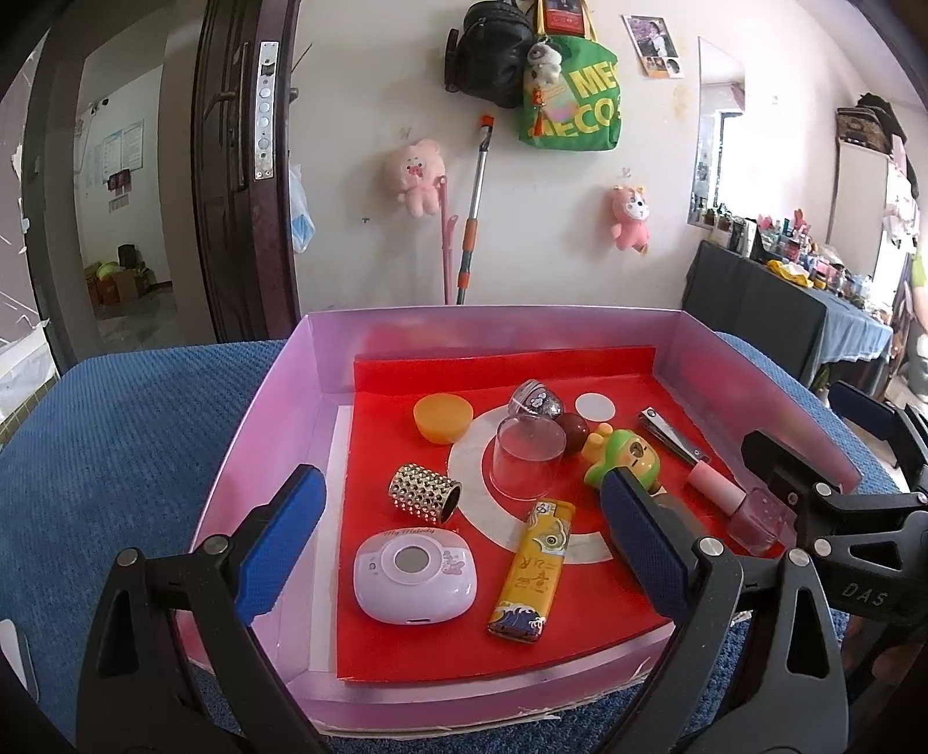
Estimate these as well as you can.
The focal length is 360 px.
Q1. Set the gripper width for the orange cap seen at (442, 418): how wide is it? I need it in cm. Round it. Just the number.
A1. 4

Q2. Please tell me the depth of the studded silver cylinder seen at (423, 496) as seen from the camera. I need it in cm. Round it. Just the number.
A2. 16

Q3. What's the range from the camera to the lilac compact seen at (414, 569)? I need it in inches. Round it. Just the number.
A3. 5

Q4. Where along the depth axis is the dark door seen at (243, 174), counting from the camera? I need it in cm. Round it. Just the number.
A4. 41

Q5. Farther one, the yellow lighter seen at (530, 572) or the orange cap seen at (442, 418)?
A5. orange cap

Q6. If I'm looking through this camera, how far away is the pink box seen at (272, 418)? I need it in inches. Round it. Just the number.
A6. 6

